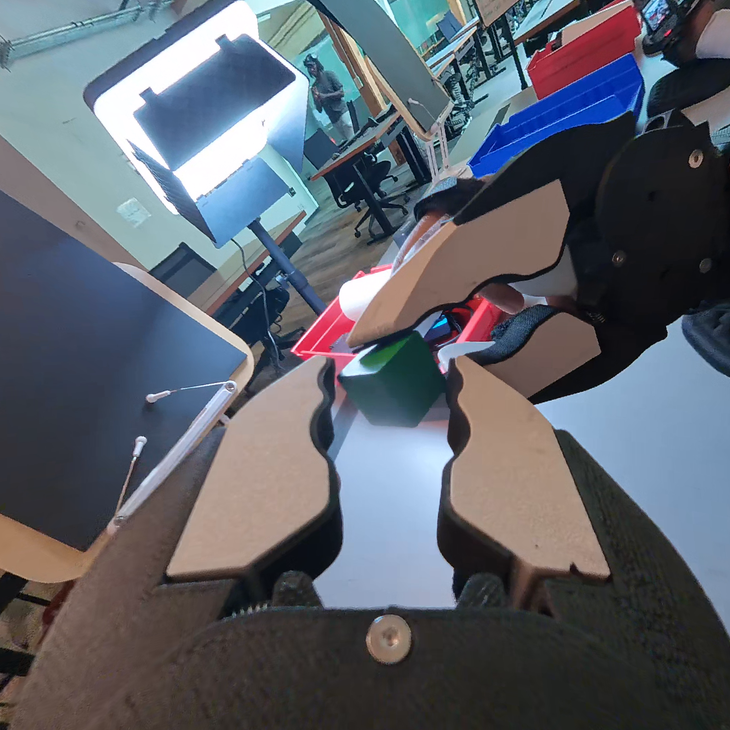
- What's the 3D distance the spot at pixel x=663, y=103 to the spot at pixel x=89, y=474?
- 107.3 cm
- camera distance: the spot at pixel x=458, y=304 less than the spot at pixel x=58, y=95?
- yes
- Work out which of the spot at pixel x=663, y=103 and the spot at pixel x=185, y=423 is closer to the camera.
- the spot at pixel x=185, y=423
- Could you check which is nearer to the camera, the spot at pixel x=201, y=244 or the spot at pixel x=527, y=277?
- the spot at pixel x=527, y=277
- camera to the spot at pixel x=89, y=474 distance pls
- 42.4 cm
